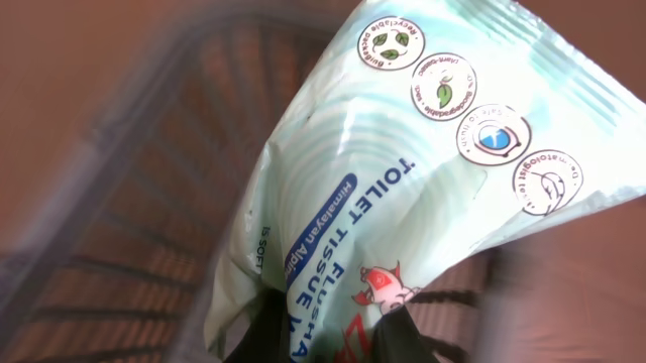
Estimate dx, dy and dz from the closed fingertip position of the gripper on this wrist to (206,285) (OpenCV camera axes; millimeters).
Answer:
(-127, 78, 261)

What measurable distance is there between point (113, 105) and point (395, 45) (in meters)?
0.37

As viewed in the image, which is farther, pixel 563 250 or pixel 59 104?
pixel 563 250

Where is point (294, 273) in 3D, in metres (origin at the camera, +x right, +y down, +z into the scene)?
(-0.007, 0.021, 0.077)

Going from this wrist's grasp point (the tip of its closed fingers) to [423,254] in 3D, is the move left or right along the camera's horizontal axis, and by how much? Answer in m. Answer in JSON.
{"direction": "right", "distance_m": 0.023}

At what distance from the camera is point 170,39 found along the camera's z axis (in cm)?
37.9

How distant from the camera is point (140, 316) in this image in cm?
33.4

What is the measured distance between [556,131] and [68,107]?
0.43 meters

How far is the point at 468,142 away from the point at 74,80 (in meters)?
0.43

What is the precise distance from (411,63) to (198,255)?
13.06 inches

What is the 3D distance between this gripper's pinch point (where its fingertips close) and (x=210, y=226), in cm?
28.7

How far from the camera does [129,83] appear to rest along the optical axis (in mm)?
362

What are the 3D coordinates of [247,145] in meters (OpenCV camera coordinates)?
(-0.086, -0.043, 0.373)

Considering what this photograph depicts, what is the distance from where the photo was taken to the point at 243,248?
0.289 feet

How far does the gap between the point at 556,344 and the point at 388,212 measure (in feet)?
1.46

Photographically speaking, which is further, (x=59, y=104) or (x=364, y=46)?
(x=59, y=104)

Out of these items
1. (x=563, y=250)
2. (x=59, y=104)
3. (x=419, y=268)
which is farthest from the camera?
(x=563, y=250)

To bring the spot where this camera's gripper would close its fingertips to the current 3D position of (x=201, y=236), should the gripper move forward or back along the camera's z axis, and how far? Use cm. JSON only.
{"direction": "forward", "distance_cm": 26.2}

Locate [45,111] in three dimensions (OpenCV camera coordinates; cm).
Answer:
(-29.8, -7.8, 34.8)

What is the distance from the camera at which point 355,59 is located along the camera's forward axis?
0.09 m

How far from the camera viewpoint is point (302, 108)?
0.09m

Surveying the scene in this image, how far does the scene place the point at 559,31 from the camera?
1.202 ft

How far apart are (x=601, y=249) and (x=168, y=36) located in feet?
1.97

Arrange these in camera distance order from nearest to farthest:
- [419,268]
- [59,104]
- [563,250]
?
[419,268] < [59,104] < [563,250]

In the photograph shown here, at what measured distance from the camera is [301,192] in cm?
8.1

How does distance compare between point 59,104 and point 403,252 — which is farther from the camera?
point 59,104

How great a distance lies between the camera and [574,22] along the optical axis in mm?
368
